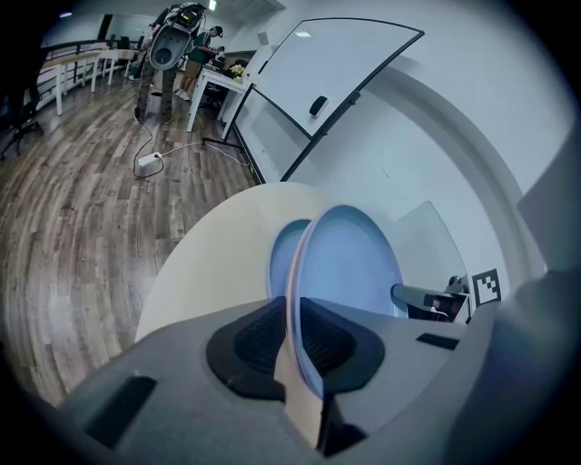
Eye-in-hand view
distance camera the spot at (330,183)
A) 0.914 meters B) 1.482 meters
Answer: A)
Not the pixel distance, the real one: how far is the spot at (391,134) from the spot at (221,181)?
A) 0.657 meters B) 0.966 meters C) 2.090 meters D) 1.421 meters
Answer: D)
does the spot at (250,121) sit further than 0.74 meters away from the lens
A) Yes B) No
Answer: A)
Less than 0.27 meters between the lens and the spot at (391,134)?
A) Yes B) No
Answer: B)
